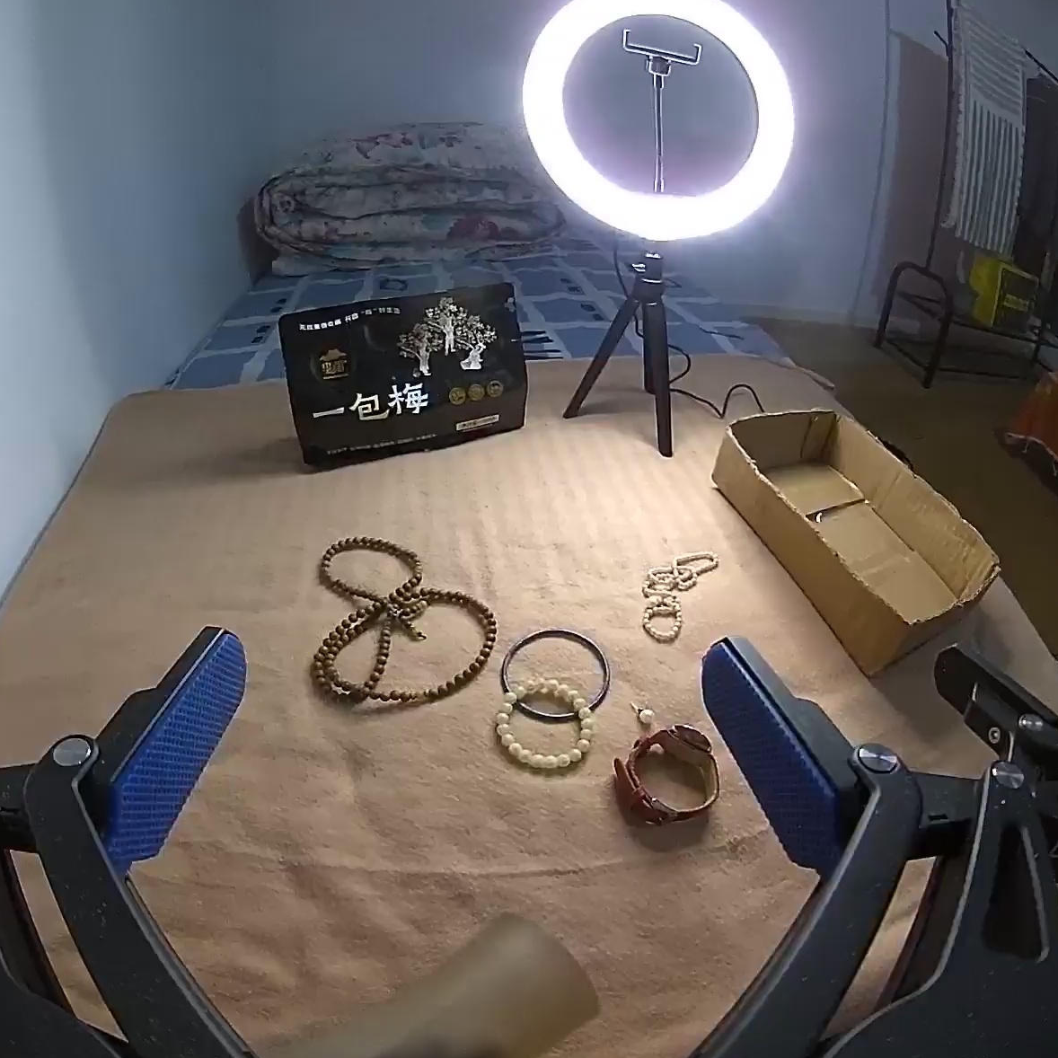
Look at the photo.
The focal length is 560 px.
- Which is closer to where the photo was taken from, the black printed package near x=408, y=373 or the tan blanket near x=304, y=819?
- Of the black printed package near x=408, y=373 and the tan blanket near x=304, y=819, the shallower in depth is the tan blanket.
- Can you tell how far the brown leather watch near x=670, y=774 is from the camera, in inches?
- Looking through the camera, the brown leather watch near x=670, y=774 is about 11.0 inches away.
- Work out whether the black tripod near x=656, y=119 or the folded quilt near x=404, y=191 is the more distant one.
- Of the black tripod near x=656, y=119 and the folded quilt near x=404, y=191, the one farther from the camera is the folded quilt.
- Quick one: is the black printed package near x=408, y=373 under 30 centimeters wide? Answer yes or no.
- yes
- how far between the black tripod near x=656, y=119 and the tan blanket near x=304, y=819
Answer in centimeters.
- The distance separating the black tripod near x=656, y=119 and the tan blanket near x=304, y=819 is roughly 60.8 centimeters.
